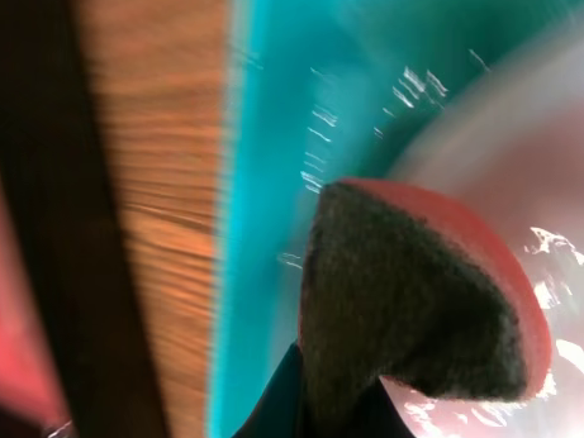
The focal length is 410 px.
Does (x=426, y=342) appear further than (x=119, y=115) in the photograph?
No

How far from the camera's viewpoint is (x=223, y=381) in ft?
0.490

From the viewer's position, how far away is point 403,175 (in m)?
0.100

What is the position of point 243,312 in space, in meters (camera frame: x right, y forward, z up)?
(-0.016, 0.137, -0.031)

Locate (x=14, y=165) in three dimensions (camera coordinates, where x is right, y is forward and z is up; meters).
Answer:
(-0.080, 0.124, 0.016)

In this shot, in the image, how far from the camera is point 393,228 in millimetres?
68

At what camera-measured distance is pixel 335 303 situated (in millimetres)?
69

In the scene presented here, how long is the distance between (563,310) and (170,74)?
12.6 cm

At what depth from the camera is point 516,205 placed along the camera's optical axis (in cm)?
8.8

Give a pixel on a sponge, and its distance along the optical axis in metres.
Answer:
(411, 295), 0.064 metres

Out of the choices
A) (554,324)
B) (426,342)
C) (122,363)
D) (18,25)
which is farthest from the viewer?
(122,363)

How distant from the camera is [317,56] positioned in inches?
4.02

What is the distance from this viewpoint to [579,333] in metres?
0.093

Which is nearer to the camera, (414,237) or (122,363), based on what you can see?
(414,237)

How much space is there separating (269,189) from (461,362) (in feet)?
0.236

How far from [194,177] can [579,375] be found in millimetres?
123

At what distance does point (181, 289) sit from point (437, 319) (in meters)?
0.115

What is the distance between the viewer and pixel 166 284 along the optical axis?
0.534 feet
